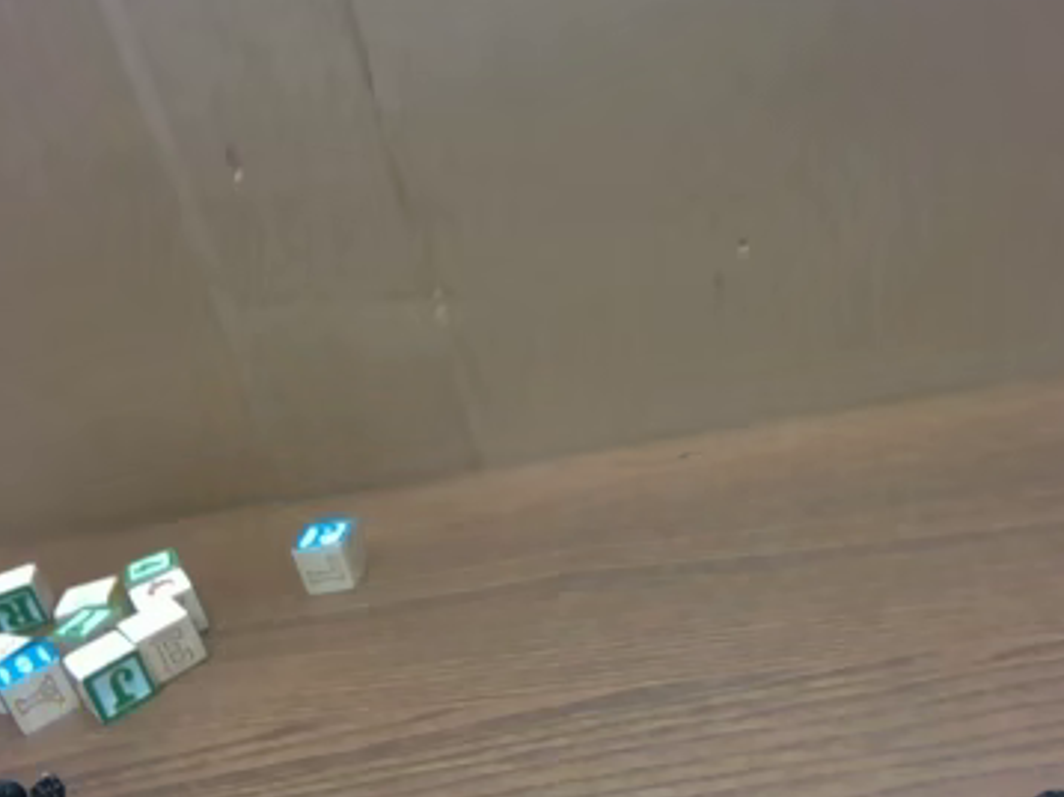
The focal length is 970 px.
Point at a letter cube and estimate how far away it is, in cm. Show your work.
Location: (120, 685)
Endpoints: (92, 644), (132, 710)
Apparent span = √((132 − 92)² + (710 − 644)²) = 77 px
Actual span ≈ 3.9 cm
Distance = focal length × actual span ÷ apparent span = 970 × 3.9 ÷ 77 = 49.1 cm
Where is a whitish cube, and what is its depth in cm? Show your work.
Location: (331, 551)
Endpoints: (318, 521), (342, 591)
Apparent span = √((342 − 318)² + (591 − 521)²) = 74 px
Actual span ≈ 4.2 cm
Distance = focal length × actual span ÷ apparent span = 970 × 4.2 ÷ 74 = 55.1 cm
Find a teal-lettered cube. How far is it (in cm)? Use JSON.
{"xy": [13, 596], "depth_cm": 58.2}
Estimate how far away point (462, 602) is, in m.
0.506
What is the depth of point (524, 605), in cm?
48.9
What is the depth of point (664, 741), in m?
0.377
